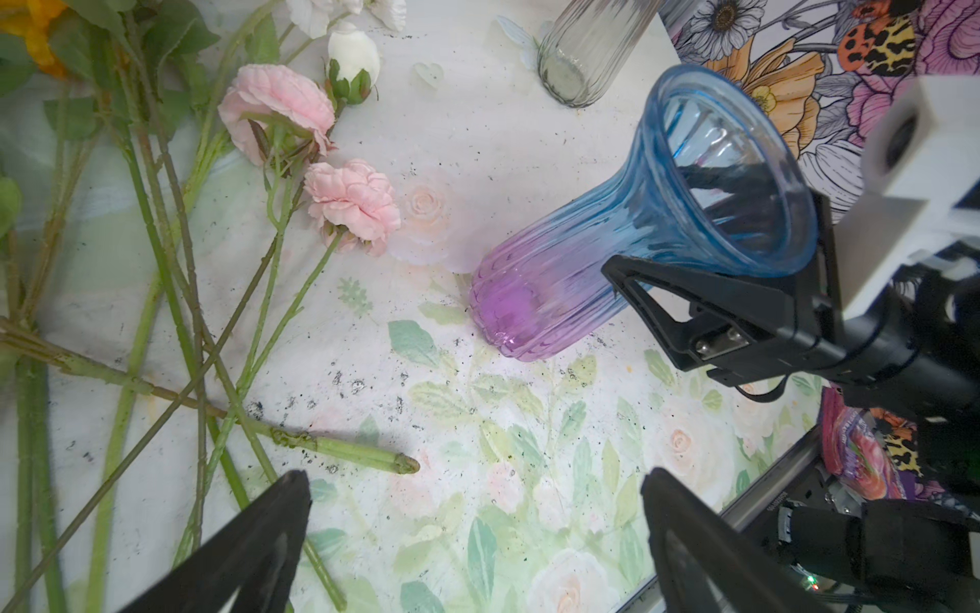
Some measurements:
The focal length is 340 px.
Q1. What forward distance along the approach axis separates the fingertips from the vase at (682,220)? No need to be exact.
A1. Something like 0.09 m.

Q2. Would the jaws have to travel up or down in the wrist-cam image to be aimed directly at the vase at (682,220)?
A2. Go up to aim at the vase at (682,220).

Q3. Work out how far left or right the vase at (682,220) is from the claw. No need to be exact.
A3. That's 0.09 m right.

